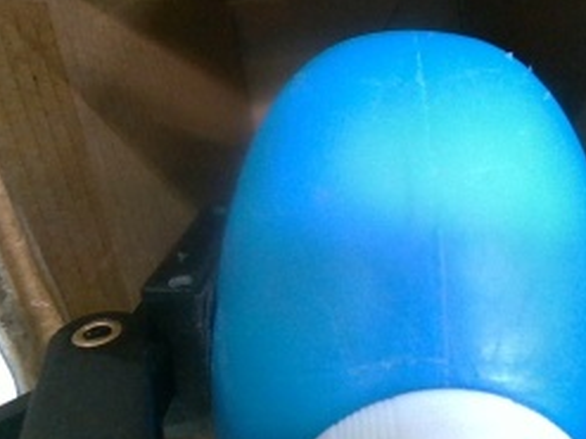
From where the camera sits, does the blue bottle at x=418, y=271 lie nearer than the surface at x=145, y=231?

yes

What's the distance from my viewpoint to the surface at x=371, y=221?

7.1 cm

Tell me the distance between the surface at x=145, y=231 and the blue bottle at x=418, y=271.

5.2 cm

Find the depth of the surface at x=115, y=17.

10.5 cm

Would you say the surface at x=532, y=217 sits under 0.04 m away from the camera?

no

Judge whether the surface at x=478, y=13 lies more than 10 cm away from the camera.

yes

